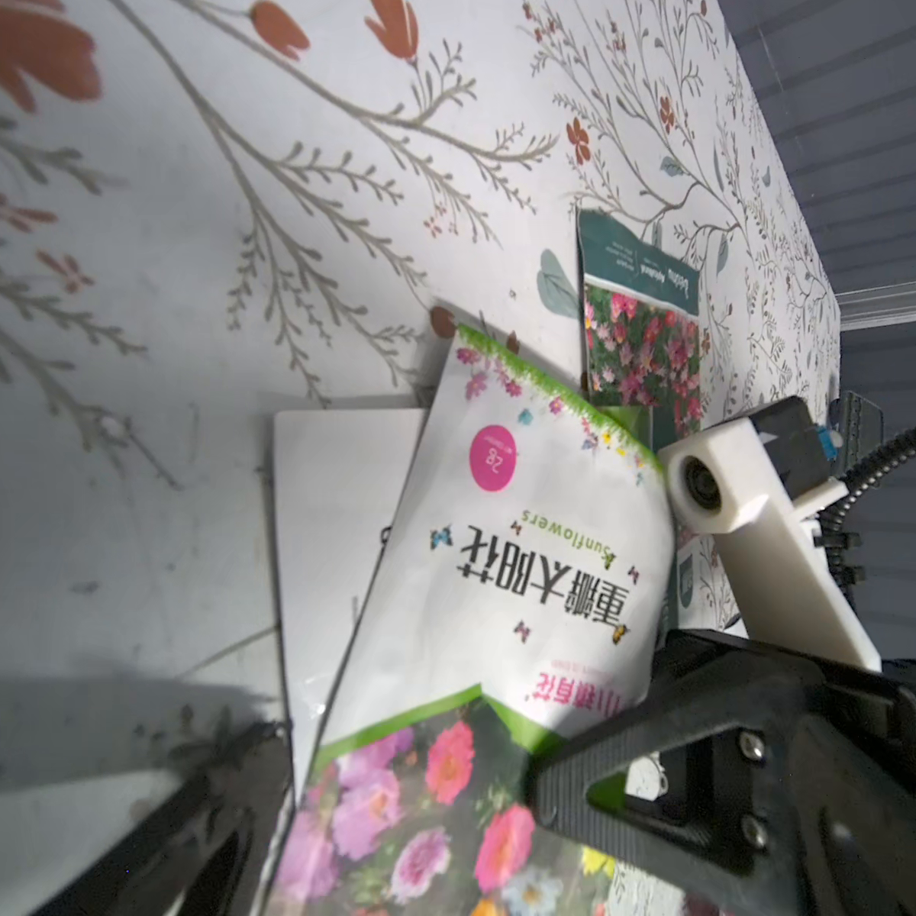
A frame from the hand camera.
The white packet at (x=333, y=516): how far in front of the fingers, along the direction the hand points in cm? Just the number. 2.9
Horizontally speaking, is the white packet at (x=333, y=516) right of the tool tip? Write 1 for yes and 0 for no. 0
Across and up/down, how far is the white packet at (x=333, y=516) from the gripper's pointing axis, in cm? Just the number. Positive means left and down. 4.1, -2.9
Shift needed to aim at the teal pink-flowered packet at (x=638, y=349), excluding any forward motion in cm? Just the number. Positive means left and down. -4.8, -2.7
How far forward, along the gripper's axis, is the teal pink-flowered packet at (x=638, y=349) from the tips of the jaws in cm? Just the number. 15.3
